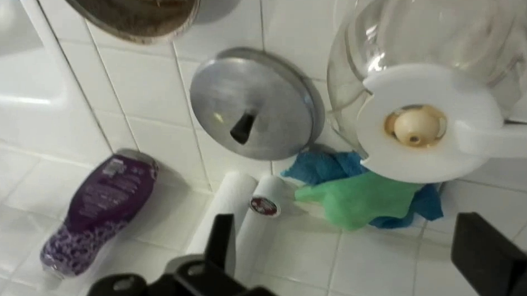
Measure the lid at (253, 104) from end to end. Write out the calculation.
Actual span ≈ 15.1 cm
Opposite edges: (194, 76), (312, 132)
Span in the image = √((312 − 194)² + (132 − 76)²) = 131 px
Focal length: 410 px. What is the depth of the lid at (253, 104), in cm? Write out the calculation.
Depth = focal length × actual span ÷ span in the image = 410 × 15.1 ÷ 131 = 47.3 cm
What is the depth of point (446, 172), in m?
0.30
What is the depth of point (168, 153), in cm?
63.4
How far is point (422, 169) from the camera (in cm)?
30.3
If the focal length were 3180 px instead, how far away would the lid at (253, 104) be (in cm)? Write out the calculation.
Depth = focal length × actual span ÷ span in the image = 3180 × 15.1 ÷ 131 = 366.5 cm
